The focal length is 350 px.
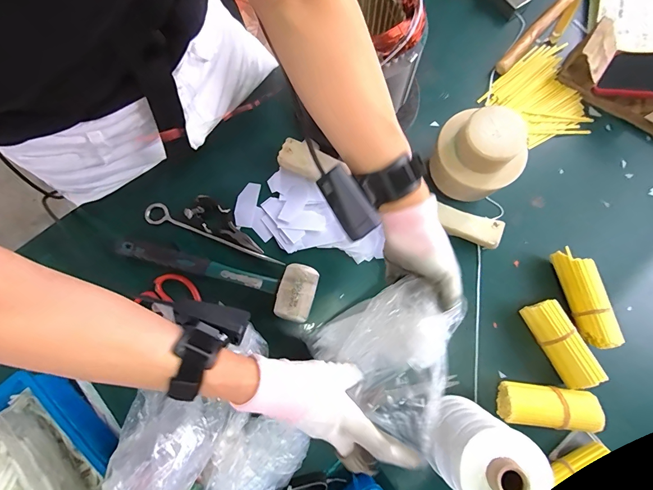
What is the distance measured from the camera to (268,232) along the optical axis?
1.687 feet

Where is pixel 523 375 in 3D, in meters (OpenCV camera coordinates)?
(0.263, 0.174, 0.462)

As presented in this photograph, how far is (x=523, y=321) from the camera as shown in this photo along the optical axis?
47.9 centimetres

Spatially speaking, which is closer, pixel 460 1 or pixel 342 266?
pixel 342 266

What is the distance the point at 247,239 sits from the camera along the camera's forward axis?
50.7 cm

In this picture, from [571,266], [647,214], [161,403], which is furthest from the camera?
[647,214]

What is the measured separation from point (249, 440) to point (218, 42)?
0.482m

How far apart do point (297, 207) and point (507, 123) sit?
0.955 feet

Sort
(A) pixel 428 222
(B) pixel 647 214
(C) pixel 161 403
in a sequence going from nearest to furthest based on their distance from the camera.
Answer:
(A) pixel 428 222 < (C) pixel 161 403 < (B) pixel 647 214

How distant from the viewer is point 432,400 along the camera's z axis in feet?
1.162

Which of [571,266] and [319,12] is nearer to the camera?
[319,12]

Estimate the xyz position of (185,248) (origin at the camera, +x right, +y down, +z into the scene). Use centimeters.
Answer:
(-20.6, 0.4, 50.3)

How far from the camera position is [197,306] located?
33.6 cm

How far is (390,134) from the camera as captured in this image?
0.310 meters

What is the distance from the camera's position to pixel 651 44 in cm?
55.3

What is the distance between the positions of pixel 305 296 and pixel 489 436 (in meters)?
0.248

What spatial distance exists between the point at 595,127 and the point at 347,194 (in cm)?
48.3

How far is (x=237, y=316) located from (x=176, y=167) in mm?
315

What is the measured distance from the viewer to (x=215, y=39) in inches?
17.02

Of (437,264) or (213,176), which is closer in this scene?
(437,264)

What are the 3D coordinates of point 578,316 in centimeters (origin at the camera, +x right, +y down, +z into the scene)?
(33.2, 9.4, 45.6)

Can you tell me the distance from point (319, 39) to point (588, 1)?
23.30 inches

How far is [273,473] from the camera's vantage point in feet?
1.330
